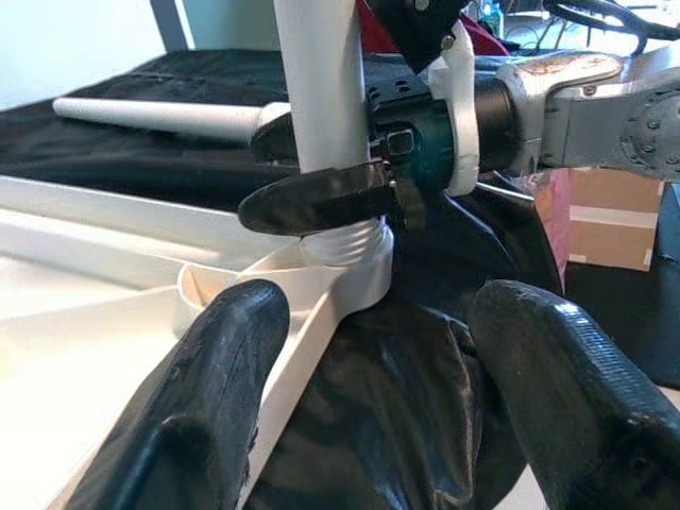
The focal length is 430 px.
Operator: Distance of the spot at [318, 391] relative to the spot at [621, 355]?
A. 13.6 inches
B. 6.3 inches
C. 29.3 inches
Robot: B. 6.3 inches
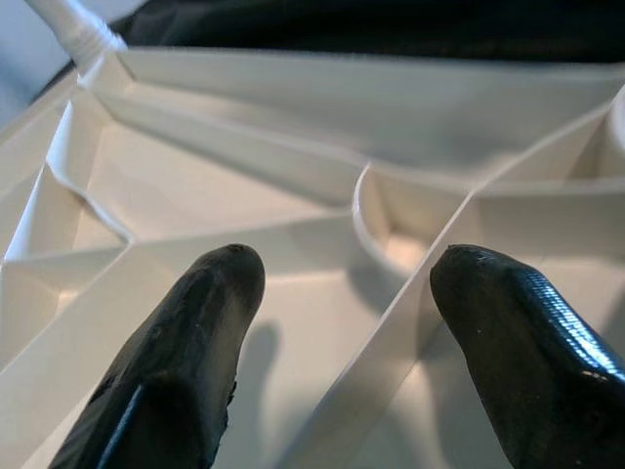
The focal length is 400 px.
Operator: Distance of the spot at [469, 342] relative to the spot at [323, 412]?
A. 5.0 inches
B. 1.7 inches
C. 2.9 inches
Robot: B. 1.7 inches
